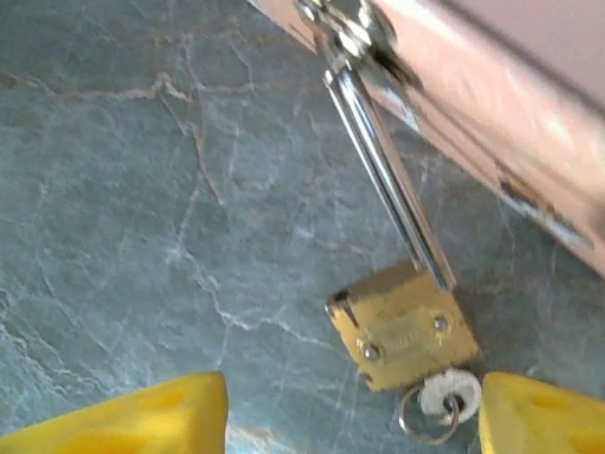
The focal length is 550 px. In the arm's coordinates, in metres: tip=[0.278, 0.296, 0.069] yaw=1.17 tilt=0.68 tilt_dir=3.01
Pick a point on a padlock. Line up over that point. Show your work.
Padlock: pixel (402, 332)
Spot straight below the gripper: (388, 373)
Gap right in the picture ≈ 0.003 m
Gap up in the picture ≈ 0.010 m
Picture right, in the arm's axes = (cos(yaw), sin(yaw)) = (cos(1.17), sin(1.17)) = (0.390, 0.921)
Picture up, in the arm's axes = (-sin(yaw), cos(yaw)) = (-0.921, 0.390)
Move = gap right * picture right + gap up * picture up = 0.003 * (0.390, 0.921) + 0.010 * (-0.921, 0.390) = (-0.008, 0.007) m
Target = tip + move = (0.278, 0.296) + (-0.008, 0.007) = (0.270, 0.303) m
Length of the move = sqrt((-0.008)^2 + 0.007^2) = 0.011 m
Lined up to begin with (within 0.02 m)? 0.011 < 0.02, so yes
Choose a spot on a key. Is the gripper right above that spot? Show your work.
Key: pixel (448, 394)
Spot straight below the gripper: (388, 373)
Gap right in the picture ≈ 0.013 m
Gap up in the picture ≈ -0.006 m
Picture right, in the arm's axes = (cos(yaw), sin(yaw)) = (cos(1.17), sin(1.17)) = (0.390, 0.921)
Picture up, in the arm's axes = (-sin(yaw), cos(yaw)) = (-0.921, 0.390)
Move = gap right * picture right + gap up * picture up = 0.013 * (0.390, 0.921) + (-0.006) * (-0.921, 0.390) = (0.011, 0.010) m
Target = tip + move = (0.278, 0.296) + (0.011, 0.010) = (0.289, 0.306) m
Length of the move = sqrt(0.011^2 + 0.010^2) = 0.015 m
Lined up (within 0.02 m)? 0.015 < 0.02, so yes
